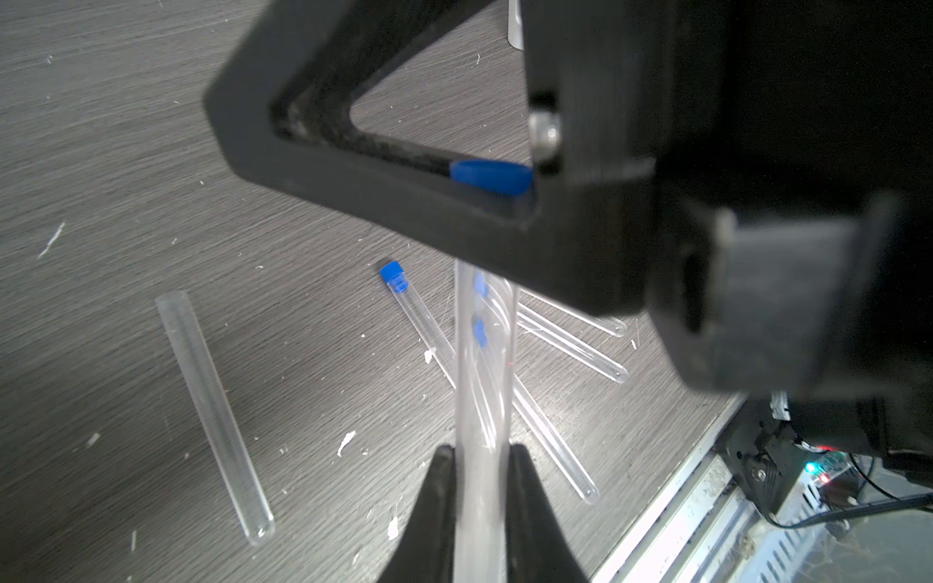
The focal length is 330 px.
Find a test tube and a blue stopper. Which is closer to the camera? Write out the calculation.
Test tube: at (176, 312), depth ~ 19.9 cm
Blue stopper: at (393, 274), depth ~ 23.7 cm
Compare the depths: 19.9 < 23.7
Closer: test tube
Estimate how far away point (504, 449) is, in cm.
8.4
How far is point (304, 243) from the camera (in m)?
0.237
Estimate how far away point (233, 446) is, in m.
0.197
